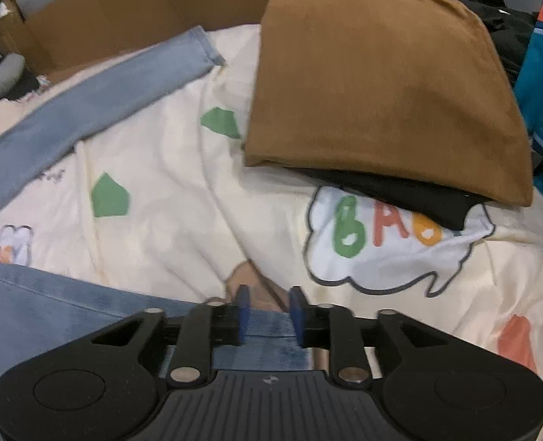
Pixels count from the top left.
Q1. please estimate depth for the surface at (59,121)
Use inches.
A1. 15.0 inches

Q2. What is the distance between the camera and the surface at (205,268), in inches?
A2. 8.9 inches

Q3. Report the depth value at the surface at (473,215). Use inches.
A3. 8.3 inches

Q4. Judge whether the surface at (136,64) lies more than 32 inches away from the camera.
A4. no

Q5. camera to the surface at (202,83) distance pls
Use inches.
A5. 13.9 inches

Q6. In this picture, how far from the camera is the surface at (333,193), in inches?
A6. 9.1 inches

